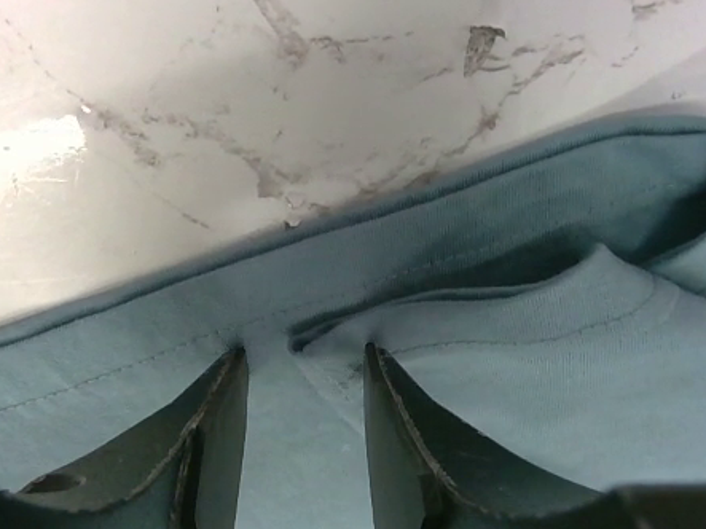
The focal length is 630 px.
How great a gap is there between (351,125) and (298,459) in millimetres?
100

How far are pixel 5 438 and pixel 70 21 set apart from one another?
0.099 m

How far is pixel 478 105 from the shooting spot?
0.414 ft

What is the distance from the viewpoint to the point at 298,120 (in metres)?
0.118

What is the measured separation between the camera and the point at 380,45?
11.4 cm

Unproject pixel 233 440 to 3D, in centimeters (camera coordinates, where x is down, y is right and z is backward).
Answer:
(3.4, -2.3, -11.9)

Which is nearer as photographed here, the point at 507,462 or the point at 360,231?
the point at 507,462

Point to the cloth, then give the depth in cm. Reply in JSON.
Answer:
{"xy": [537, 367], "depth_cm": 15.4}

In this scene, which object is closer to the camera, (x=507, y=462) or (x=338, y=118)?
(x=507, y=462)

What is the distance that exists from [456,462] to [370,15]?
0.249 ft

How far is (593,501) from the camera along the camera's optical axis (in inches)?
1.47

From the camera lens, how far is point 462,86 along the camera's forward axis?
4.84 inches

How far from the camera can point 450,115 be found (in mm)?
126

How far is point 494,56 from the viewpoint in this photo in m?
0.121

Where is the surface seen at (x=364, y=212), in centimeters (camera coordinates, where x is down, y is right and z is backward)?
(-1.1, 0.2, -13.3)

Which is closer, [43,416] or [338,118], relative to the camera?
[338,118]

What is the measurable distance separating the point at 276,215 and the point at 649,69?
8.1cm

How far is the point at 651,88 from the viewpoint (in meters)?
0.134
